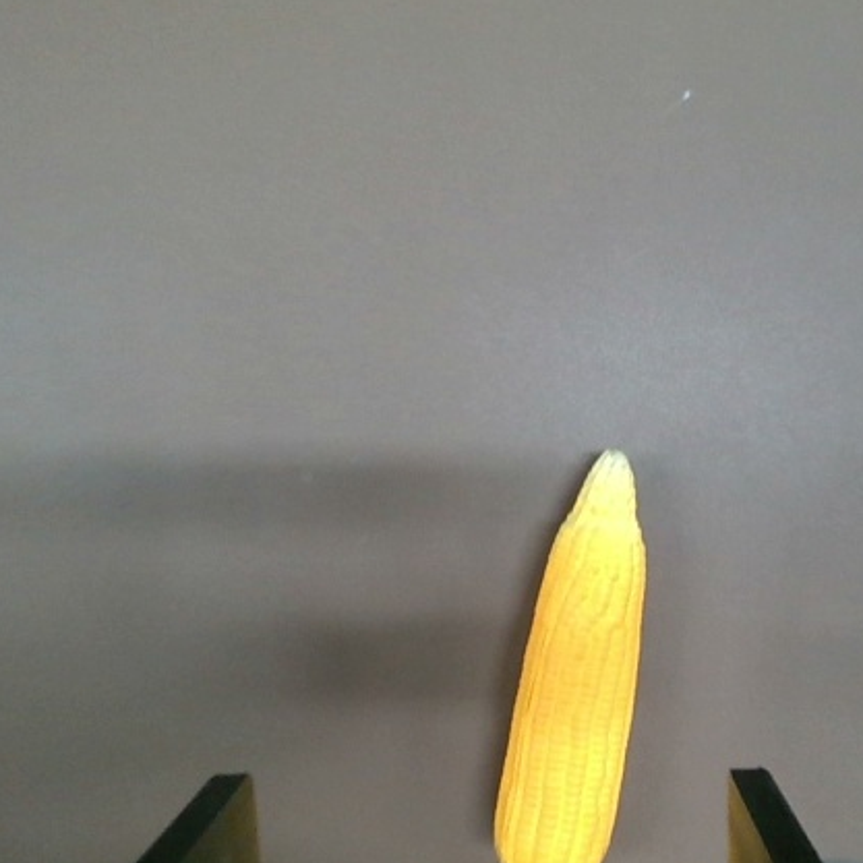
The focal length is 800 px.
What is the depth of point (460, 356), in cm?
32.9
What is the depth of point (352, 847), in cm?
34.5
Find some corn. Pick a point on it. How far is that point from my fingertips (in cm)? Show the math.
Where the fingertips would meet: at (494, 783), depth ≈ 16.4 cm
Corn: at (578, 698), depth ≈ 29.7 cm
Forward = object depth − fingertip depth = 29.7 − 16.4 = 13.3 cm
Right of the fingertips ≈ 2.2 cm
Down from the fingertips ≈ 1.7 cm
Total distance = √(forward² + right² + down²) = √(13.3² + 2.2² + 1.7²) = 13.6 cm
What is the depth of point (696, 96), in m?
0.323
